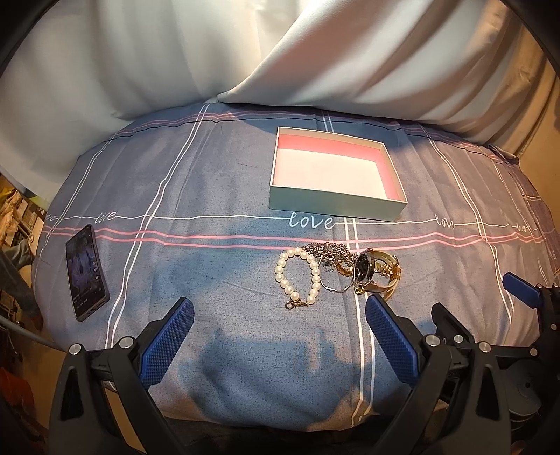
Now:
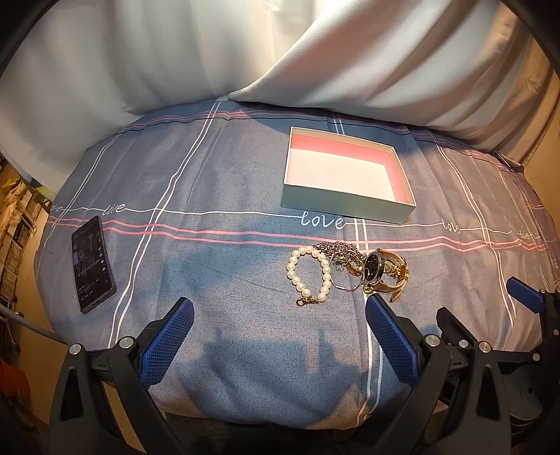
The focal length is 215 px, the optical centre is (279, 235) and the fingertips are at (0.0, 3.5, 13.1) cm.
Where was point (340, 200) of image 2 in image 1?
[329, 199]
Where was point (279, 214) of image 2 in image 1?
[267, 216]
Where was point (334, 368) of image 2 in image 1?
[325, 370]
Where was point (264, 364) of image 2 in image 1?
[253, 368]
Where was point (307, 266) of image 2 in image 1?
[295, 269]
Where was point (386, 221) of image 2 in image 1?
[377, 219]
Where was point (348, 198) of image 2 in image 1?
[337, 197]
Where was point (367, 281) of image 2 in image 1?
[358, 282]
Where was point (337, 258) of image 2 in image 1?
[327, 259]
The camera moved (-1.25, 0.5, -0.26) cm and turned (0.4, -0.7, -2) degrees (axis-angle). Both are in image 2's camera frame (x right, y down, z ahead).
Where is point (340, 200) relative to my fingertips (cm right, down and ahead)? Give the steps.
In image 1: (329, 199)
Lens distortion: small
With the camera's turn undone = (329, 199) rotated by (-0.4, 0.7, 2) degrees = (333, 202)
Parallax in x = 333 - 340 = -7 px, too small to triangulate
Estimated depth: about 28.2 cm
Right of the camera: about 8.3 cm
Down from the camera: about -4.8 cm
Offset = (right, down, depth) - fingertips = (8.3, -4.8, 28.2) - (0.0, 3.5, 13.1) = (8.3, -8.3, 15.1) cm
Is that point where the fingertips would close? no
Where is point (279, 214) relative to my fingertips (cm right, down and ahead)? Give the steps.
In image 1: (267, 216)
Lens distortion: small
With the camera's turn undone = (267, 216) rotated by (-0.4, 0.7, 2) degrees = (270, 217)
Parallax in x = 270 - 279 = -9 px, too small to triangulate
Estimated depth: about 30.0 cm
Right of the camera = (x - centre x) * depth / focal length = (279 - 279) * 30.0 / 215 = 0.0 cm
Down from the camera = (y - centre y) * depth / focal length = (214 - 235) * 30.0 / 215 = -2.9 cm
Offset = (right, down, depth) - fingertips = (0.0, -2.9, 30.0) - (0.0, 3.5, 13.1) = (0.0, -6.4, 16.9) cm
Is that point where the fingertips would close? no
